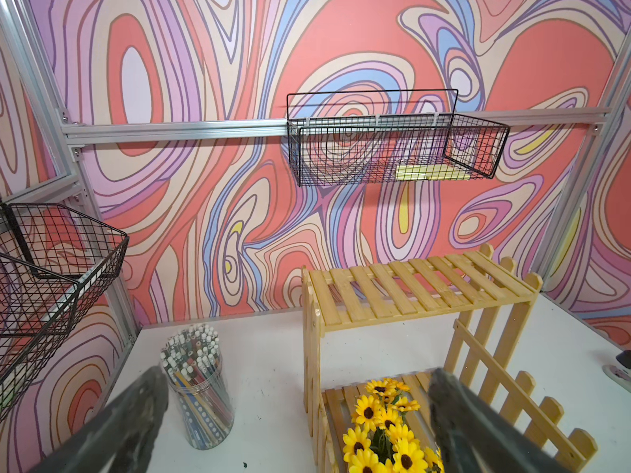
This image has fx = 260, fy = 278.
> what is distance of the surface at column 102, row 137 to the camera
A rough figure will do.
48 centimetres.
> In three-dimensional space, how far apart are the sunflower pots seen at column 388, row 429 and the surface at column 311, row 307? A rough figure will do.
16 centimetres.
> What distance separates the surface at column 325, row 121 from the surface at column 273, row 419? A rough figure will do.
54 centimetres.
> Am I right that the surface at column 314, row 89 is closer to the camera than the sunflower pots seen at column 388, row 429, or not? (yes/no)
No.
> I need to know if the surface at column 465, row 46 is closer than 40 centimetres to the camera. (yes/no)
No.
